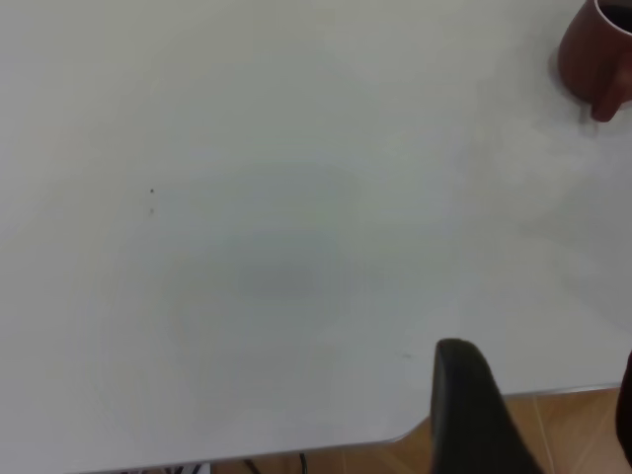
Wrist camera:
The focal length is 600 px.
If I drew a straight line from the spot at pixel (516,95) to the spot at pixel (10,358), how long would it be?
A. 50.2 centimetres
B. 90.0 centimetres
A. 50.2 centimetres
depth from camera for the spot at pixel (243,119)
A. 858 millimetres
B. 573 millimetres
B. 573 millimetres
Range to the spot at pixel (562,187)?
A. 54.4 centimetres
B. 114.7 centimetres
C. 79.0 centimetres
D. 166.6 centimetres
A. 54.4 centimetres
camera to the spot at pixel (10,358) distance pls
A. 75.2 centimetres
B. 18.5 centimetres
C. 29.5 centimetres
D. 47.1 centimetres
D. 47.1 centimetres
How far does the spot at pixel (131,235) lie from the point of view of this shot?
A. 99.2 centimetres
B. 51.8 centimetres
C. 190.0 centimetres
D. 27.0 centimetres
B. 51.8 centimetres
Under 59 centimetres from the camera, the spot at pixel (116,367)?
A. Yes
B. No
A. Yes
